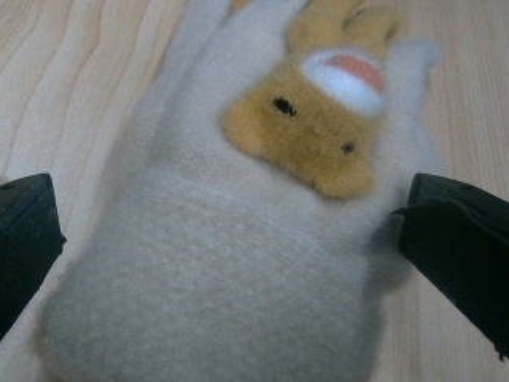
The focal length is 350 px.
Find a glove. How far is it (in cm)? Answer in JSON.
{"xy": [231, 276], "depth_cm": 7.2}
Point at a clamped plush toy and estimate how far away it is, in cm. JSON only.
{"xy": [303, 123], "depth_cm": 8.0}
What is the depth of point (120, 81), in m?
0.142
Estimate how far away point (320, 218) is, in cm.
8.1
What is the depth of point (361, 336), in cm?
7.9
